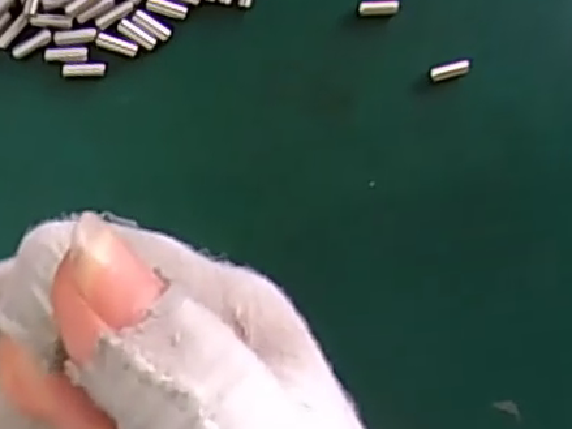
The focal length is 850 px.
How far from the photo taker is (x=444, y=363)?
11.48 inches

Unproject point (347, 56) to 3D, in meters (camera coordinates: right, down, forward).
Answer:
(0.020, -0.053, 0.285)

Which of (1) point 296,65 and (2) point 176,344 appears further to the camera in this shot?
(1) point 296,65

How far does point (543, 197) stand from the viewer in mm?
298

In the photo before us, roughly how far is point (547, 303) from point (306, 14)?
0.129m

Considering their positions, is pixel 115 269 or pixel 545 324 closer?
pixel 115 269

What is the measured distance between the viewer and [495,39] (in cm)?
29.3

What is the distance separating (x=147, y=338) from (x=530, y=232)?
0.195 metres

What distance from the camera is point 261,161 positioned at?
0.280m

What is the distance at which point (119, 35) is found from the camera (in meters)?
0.271

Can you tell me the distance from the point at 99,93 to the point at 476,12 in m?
0.130

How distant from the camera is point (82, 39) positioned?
0.270 m

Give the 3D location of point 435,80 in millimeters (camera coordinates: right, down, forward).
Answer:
(50, -45, 287)

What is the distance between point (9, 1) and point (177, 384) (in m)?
0.173

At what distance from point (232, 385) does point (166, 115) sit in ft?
0.495

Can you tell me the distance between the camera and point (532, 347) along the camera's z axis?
0.298 m

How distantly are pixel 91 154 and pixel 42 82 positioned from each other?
0.028 metres

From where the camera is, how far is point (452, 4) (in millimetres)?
291

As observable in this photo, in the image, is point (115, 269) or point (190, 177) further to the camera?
point (190, 177)

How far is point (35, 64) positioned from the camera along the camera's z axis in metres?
0.269

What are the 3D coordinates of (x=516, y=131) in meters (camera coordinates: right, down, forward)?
(0.079, -0.028, 0.294)
